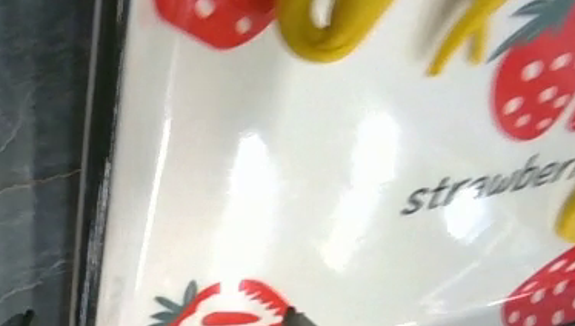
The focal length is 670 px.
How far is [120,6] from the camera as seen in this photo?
0.14 meters

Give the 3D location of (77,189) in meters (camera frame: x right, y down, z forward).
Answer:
(-0.053, 0.006, 0.162)

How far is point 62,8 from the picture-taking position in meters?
0.13

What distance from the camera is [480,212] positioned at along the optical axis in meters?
0.27

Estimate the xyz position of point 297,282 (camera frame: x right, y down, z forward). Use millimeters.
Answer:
(3, 42, 235)

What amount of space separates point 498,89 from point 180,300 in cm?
12.0

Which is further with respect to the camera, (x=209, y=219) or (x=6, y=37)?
(x=209, y=219)

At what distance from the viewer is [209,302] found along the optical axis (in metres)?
0.21

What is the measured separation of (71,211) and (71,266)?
0.02 metres

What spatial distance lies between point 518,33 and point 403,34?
46 millimetres

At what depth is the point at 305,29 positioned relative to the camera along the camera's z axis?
152 millimetres

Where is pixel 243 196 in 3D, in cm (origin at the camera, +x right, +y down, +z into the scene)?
(-1.3, 1.0, 19.0)

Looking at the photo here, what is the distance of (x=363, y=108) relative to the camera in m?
0.20

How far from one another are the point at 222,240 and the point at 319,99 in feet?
0.16

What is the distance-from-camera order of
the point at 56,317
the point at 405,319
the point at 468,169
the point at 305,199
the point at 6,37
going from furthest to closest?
the point at 405,319
the point at 468,169
the point at 305,199
the point at 56,317
the point at 6,37

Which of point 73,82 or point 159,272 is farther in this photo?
point 159,272

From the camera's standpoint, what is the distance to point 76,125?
0.495ft

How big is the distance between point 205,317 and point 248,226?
0.04 meters

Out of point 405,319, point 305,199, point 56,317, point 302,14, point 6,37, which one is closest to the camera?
point 6,37

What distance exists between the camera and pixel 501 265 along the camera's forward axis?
31.3cm

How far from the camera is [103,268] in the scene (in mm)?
173

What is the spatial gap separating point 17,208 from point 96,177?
0.02 meters

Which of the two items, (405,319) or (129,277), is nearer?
(129,277)
